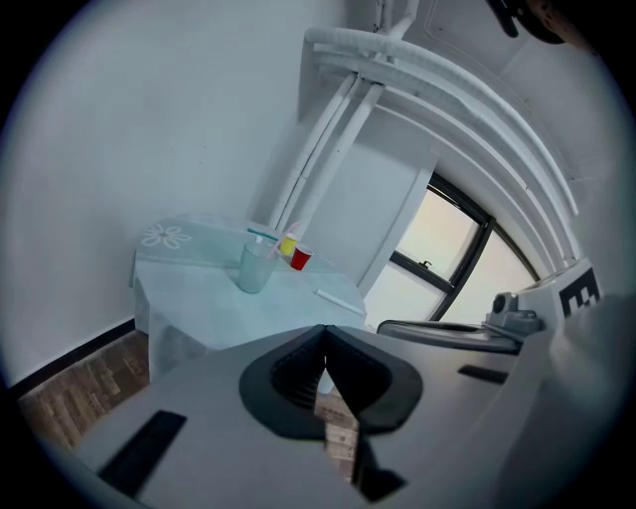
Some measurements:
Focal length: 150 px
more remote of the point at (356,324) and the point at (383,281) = the point at (383,281)
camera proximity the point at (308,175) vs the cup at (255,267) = the cup at (255,267)
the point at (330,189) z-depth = 103.9 cm
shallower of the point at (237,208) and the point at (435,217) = the point at (237,208)
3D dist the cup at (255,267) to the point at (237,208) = 88.9 cm
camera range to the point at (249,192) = 99.8 cm
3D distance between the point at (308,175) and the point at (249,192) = 46.5 cm
